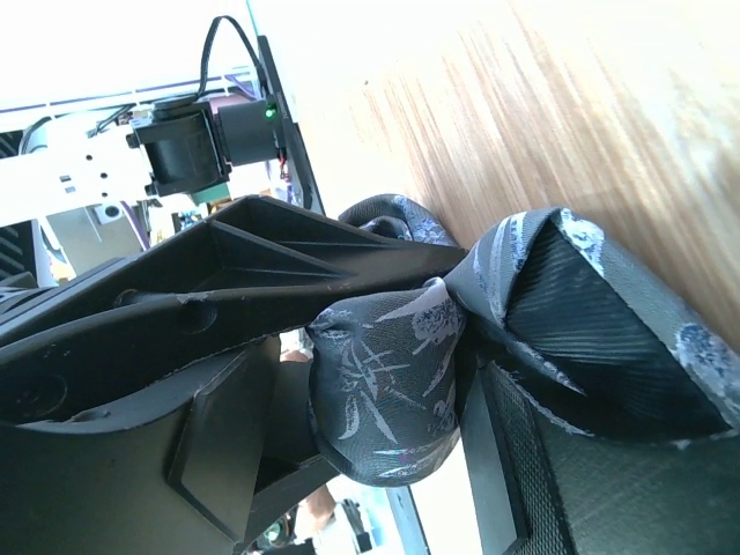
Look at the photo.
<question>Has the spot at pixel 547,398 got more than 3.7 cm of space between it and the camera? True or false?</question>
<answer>true</answer>
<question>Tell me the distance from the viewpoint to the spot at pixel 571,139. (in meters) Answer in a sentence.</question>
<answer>The spot at pixel 571,139 has a depth from the camera of 0.085 m.</answer>
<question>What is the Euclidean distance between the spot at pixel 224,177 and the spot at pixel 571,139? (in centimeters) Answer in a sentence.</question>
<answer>The real-world distance between the spot at pixel 224,177 and the spot at pixel 571,139 is approximately 42.0 cm.</answer>
